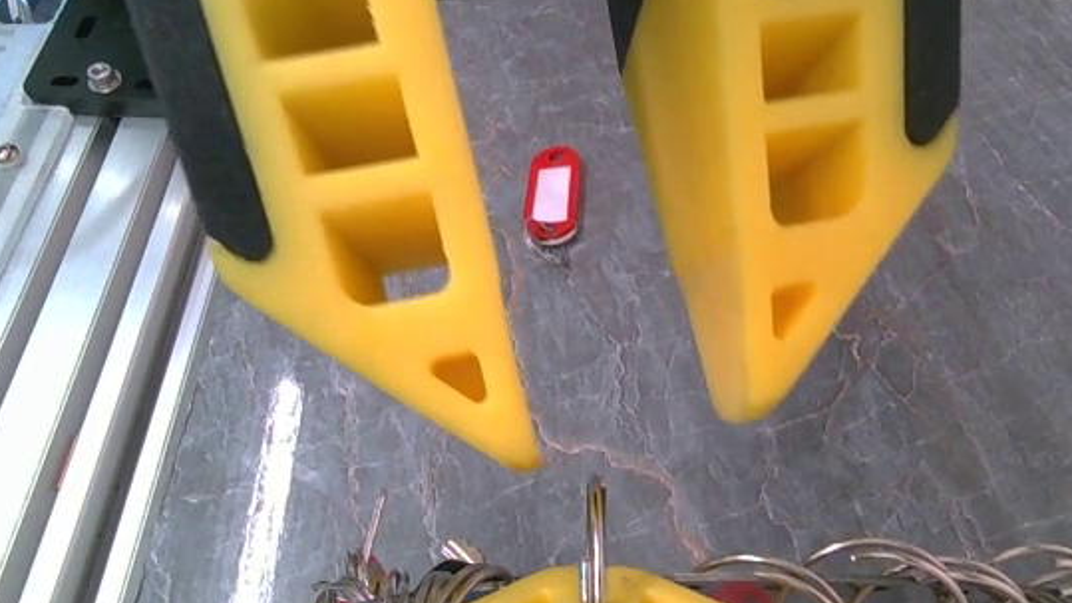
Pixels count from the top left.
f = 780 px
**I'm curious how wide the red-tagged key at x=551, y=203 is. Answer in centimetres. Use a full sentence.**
The width across the red-tagged key at x=551, y=203 works out to 2.1 cm.

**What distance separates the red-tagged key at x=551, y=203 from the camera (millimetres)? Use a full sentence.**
Relative to the camera, the red-tagged key at x=551, y=203 sits at a depth of 316 mm.

